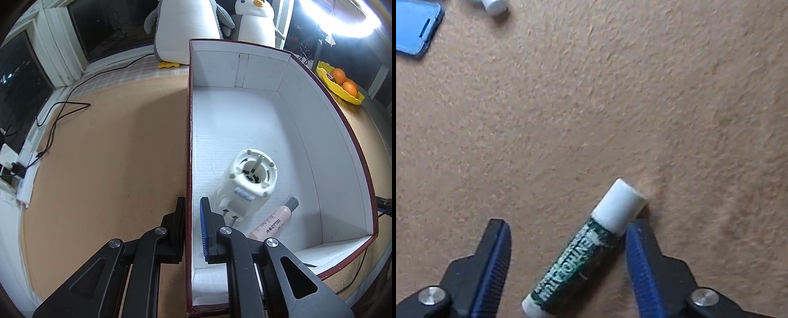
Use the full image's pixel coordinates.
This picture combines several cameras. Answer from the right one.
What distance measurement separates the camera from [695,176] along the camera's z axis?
0.479 ft

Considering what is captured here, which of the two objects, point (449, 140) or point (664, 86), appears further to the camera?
point (449, 140)

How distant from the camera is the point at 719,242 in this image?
0.458ft

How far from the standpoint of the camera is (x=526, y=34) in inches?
7.00

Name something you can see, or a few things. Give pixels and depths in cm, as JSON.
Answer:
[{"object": "green stick", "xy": [585, 253], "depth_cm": 14.1}]

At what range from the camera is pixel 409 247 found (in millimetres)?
181

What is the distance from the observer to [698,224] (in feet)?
0.469

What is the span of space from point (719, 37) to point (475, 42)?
0.131 meters

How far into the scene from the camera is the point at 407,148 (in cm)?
19.0

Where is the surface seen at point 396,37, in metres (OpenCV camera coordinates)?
(-0.130, -0.080, 0.202)

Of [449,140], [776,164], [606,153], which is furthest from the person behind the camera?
[449,140]

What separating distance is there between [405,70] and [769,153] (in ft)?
0.690

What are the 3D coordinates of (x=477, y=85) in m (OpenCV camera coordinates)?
(-0.061, -0.039, 0.182)

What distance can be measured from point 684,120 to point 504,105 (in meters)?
0.088

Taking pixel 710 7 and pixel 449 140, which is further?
pixel 449 140

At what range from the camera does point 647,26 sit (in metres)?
0.160

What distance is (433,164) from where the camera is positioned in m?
0.183

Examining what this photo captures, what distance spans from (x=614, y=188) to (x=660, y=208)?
22 mm
